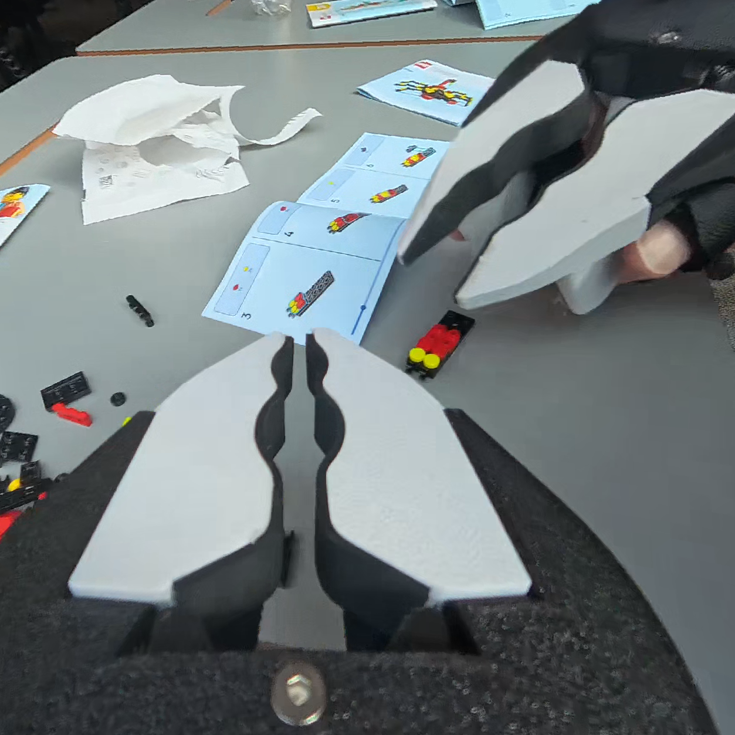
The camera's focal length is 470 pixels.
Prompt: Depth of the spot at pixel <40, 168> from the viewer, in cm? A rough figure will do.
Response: About 43 cm

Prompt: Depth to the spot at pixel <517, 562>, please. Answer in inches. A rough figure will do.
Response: About 3 in

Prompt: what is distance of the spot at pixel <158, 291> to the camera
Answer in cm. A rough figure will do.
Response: About 30 cm

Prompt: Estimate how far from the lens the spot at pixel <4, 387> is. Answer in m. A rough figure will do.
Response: About 0.25 m

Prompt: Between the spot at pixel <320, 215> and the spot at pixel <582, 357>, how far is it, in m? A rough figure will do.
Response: About 0.18 m

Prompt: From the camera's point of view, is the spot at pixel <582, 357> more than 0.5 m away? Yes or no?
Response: No

